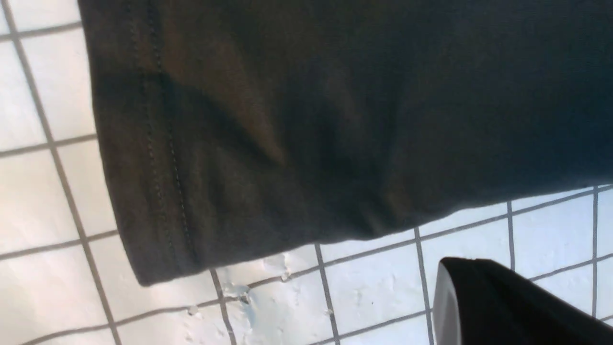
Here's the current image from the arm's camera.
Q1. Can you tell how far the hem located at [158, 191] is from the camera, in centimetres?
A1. around 16.4 centimetres

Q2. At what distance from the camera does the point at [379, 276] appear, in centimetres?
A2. around 20.2 centimetres

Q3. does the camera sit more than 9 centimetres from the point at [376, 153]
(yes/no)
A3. yes

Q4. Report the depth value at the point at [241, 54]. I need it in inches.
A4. around 6.4 inches

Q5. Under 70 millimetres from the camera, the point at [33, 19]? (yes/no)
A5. no

